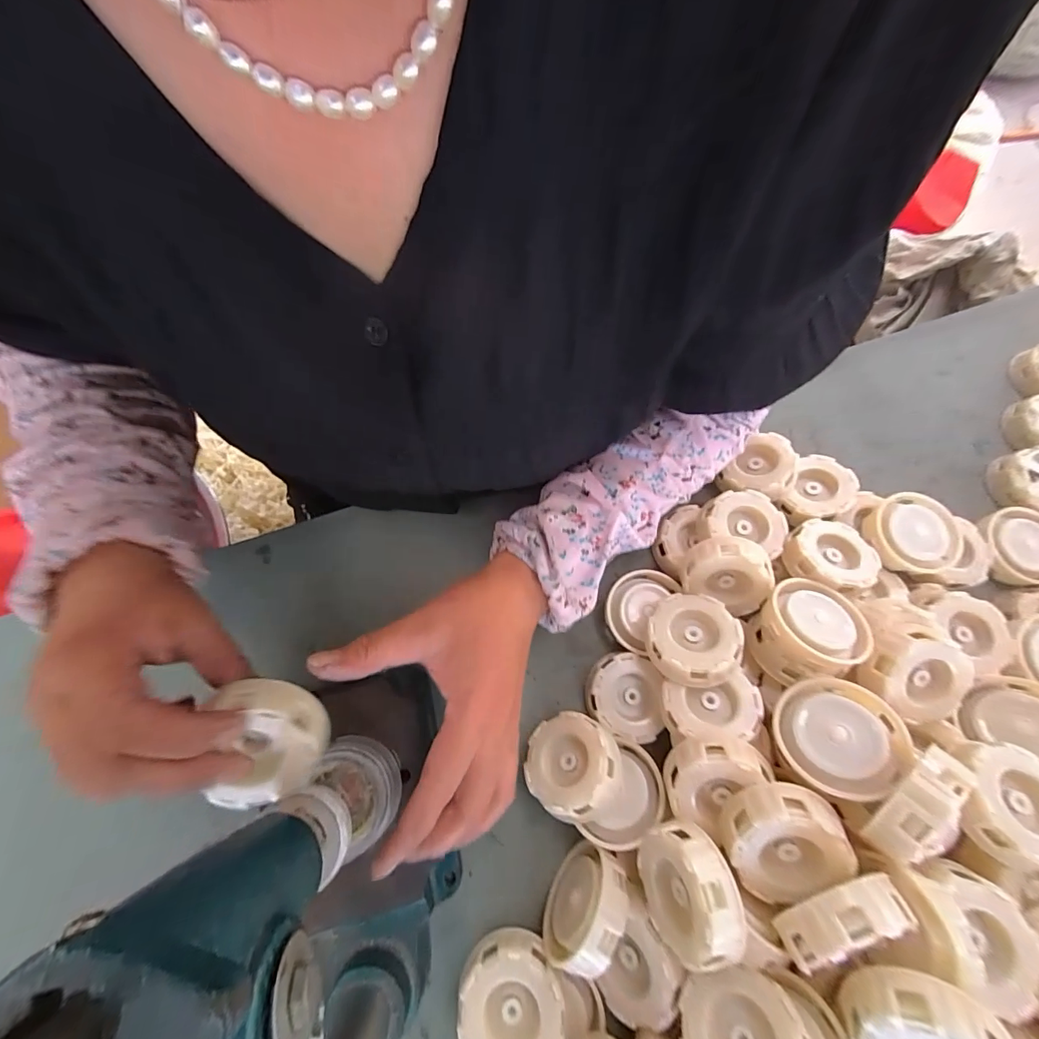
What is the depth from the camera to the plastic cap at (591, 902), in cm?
26.4
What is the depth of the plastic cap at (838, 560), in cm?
32.7
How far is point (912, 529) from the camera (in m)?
0.331
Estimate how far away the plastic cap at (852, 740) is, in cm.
25.5
